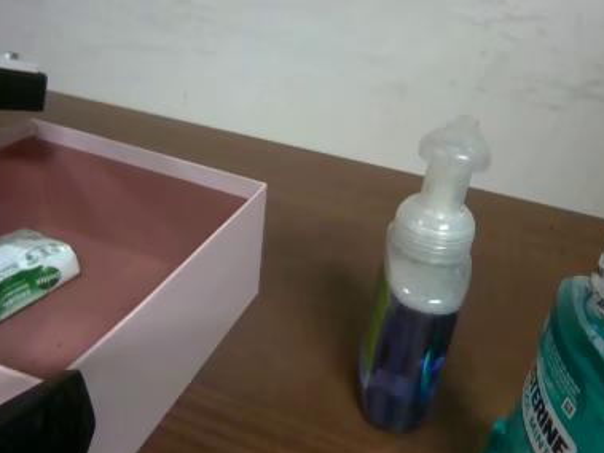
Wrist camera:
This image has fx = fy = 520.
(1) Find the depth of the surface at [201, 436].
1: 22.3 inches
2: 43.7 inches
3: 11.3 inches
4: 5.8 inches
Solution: 3: 11.3 inches
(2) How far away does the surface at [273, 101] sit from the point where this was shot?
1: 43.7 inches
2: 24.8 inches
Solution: 2: 24.8 inches
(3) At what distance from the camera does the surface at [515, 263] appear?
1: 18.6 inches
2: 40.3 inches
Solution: 1: 18.6 inches
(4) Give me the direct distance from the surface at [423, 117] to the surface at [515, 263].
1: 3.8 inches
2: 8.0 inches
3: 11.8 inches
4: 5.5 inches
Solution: 2: 8.0 inches
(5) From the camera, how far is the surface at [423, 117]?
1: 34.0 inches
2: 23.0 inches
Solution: 2: 23.0 inches
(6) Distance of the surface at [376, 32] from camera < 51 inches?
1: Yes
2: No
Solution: 1: Yes
